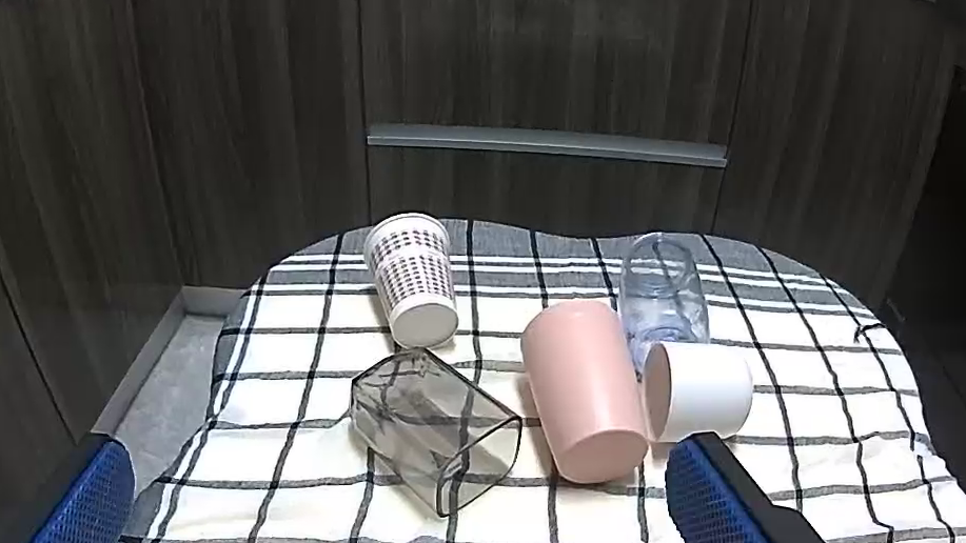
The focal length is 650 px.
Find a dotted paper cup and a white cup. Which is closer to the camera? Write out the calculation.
Dotted paper cup: pixel (409, 265), depth ≈ 49.3 cm
White cup: pixel (698, 389), depth ≈ 37.0 cm
Depths: 37.0 < 49.3
Closer to the camera: white cup
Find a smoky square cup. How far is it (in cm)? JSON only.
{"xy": [432, 434], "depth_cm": 38.5}
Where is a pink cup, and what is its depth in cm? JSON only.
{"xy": [583, 389], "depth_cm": 37.4}
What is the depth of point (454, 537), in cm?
35.1
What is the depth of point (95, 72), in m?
0.88
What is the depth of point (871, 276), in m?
1.01
